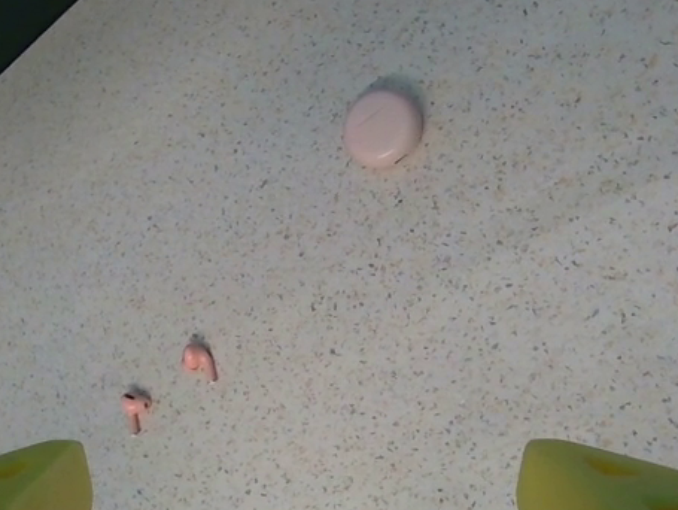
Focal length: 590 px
the spot at pixel [657, 115] distance from viewpoint ... 30.9 centimetres
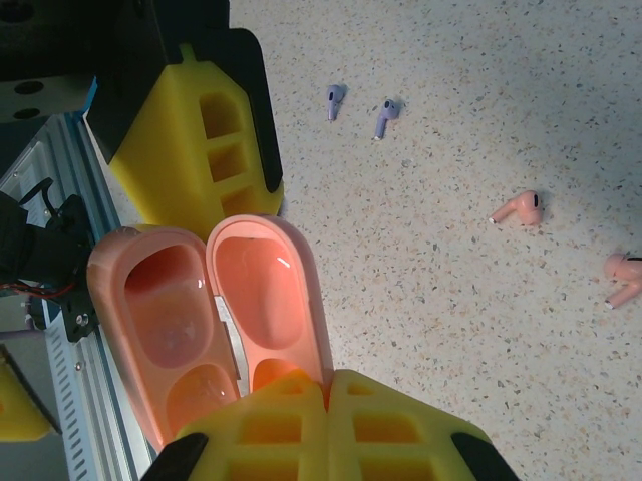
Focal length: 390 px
the spot at pixel [297, 160] distance from viewpoint ... 36.3 centimetres
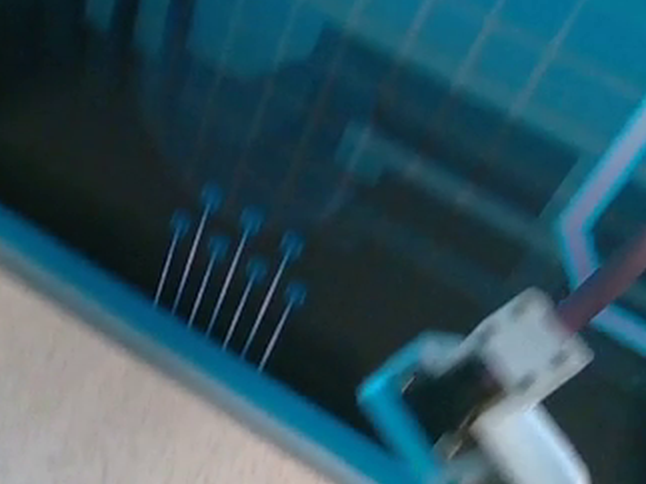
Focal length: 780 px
the spot at pixel [565, 89] distance from viewpoint ... 46.1 centimetres
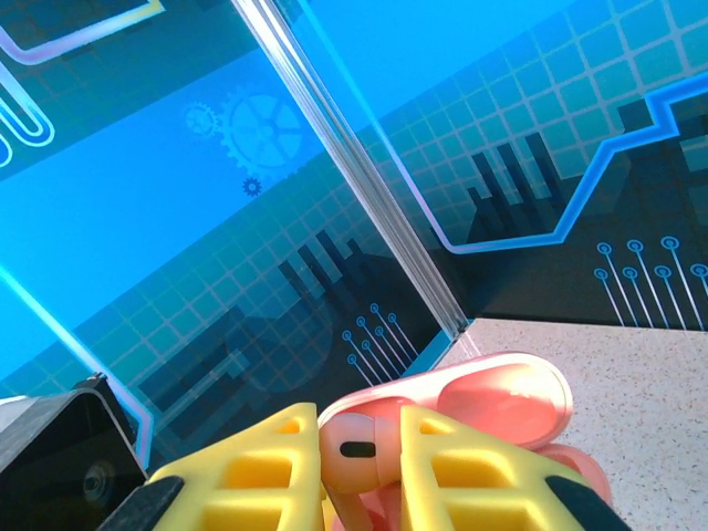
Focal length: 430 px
the spot at pixel [614, 154] distance from viewpoint ... 46.6 centimetres
